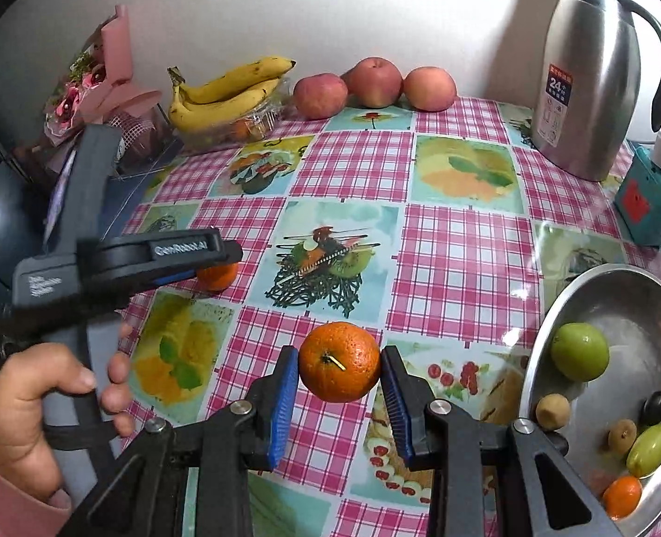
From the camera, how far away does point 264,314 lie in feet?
0.765

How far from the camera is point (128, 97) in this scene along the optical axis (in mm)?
316

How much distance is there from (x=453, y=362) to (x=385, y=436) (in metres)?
0.069

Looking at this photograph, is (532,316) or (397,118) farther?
(397,118)

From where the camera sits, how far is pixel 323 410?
0.182 m

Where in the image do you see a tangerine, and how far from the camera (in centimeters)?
[216, 275], 23.6 centimeters

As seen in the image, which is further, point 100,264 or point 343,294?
point 343,294

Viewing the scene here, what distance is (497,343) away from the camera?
17.5 cm

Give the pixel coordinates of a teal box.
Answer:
(655, 202)

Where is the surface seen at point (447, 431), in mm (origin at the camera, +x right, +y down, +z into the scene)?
(31, 42, 61)

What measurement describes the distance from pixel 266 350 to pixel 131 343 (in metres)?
0.174

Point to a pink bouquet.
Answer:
[100,86]

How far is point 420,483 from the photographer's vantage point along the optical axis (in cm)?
13.9

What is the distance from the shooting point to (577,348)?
0.417 ft

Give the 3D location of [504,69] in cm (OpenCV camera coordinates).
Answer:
(25.5, -30.1, 28.8)

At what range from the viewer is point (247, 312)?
0.780ft

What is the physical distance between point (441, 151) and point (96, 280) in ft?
1.073

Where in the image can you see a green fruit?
[579, 351]

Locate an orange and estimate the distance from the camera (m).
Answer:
(339, 362), 0.106 m

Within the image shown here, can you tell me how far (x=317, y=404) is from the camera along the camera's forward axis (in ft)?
0.606

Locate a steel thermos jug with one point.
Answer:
(588, 72)

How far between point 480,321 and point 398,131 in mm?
252

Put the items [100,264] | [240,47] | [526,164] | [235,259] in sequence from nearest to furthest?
1. [100,264]
2. [235,259]
3. [526,164]
4. [240,47]
